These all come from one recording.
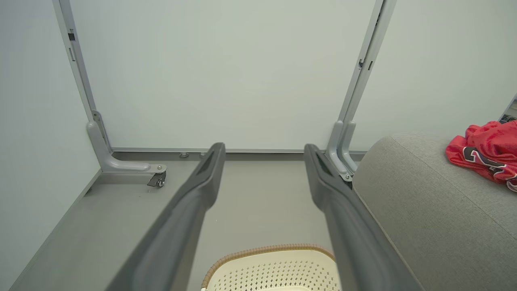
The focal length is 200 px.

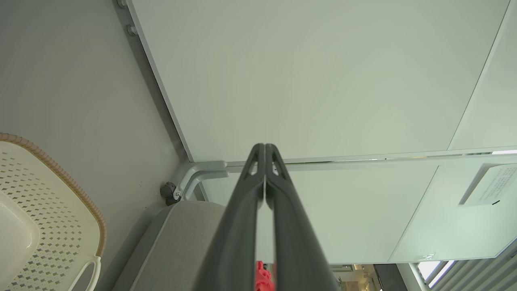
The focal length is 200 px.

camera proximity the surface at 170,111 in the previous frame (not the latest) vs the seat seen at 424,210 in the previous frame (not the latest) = seat seen at 424,210 in the previous frame (not the latest)
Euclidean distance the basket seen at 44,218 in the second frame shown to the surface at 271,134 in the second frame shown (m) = 0.693
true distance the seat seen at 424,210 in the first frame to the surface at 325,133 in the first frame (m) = 0.511
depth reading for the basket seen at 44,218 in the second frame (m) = 0.374
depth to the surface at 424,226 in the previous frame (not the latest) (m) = 0.428
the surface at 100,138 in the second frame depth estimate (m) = 0.555
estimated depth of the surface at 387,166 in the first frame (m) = 0.552
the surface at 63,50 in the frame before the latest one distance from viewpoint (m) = 0.478
